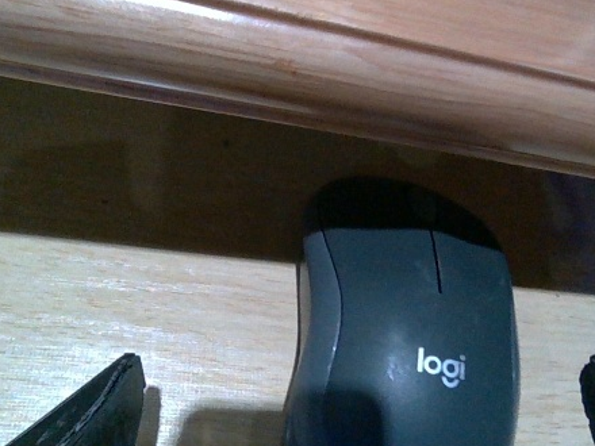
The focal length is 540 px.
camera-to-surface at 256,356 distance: 0.138 m
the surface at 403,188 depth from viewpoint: 0.149 m
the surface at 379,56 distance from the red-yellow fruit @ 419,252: not in frame
